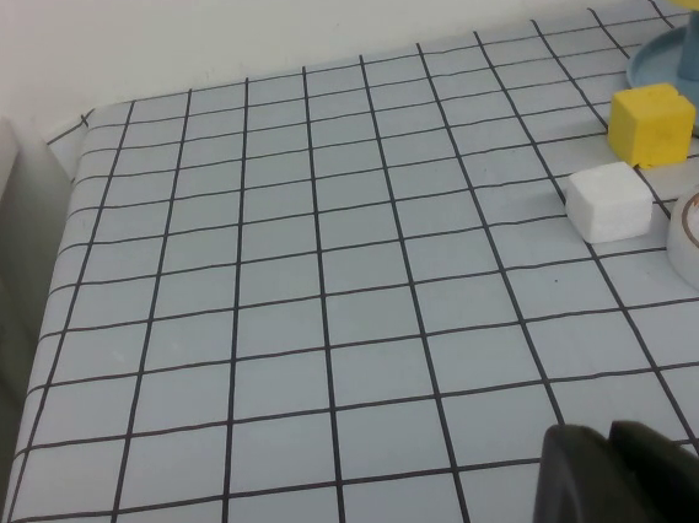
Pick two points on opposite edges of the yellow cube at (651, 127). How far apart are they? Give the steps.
Physical span: about 4.9 cm
Edge pixels: (651, 85), (651, 166)
Span in the image = 166 - 85 = 81 px
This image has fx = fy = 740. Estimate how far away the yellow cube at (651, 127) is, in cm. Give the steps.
Distance from the camera = focal length * physical span / span in the image = 740 * 4.9 / 81 = 44.8 cm
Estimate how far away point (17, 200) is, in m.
0.662
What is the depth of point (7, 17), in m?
0.569
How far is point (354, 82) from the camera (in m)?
0.588
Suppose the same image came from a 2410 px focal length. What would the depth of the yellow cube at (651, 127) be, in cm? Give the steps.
Distance from the camera = focal length * physical span / span in the image = 2410 * 4.9 / 81 = 145.8 cm
